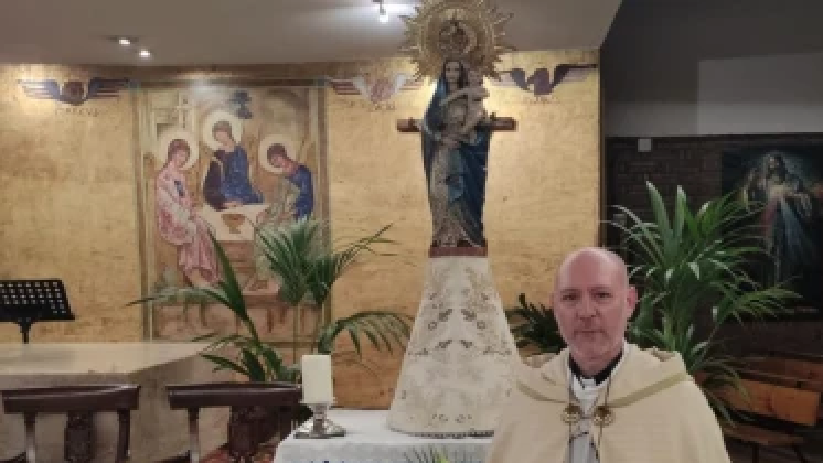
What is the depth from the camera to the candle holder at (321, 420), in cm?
285.9
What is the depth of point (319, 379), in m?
2.826
